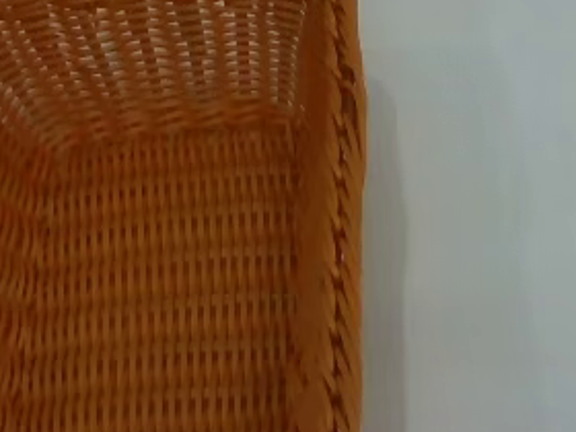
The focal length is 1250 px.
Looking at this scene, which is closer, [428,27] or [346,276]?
[346,276]

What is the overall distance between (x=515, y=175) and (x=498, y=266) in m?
0.051

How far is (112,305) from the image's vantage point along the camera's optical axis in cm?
56.8

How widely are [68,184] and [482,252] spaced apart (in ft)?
0.665

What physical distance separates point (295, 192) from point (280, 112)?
4.9cm

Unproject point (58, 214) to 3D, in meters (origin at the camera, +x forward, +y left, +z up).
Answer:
(0.605, 0.107, 0.000)

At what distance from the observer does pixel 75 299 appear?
574mm

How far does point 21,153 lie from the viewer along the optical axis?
2.035ft

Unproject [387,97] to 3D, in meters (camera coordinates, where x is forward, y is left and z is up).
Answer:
(0.620, -0.049, 0.059)

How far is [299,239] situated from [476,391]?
4.32 inches

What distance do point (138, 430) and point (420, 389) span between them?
118 mm

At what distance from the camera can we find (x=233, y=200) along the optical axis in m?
0.592

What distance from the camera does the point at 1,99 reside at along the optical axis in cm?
61.2

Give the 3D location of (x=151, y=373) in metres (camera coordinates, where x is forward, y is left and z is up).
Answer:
(0.543, 0.058, -0.068)

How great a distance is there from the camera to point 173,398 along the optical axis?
533 millimetres

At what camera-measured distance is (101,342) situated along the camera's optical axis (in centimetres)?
55.7

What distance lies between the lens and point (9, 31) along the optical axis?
599mm

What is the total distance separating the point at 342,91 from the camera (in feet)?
1.709

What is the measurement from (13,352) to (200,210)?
105 mm
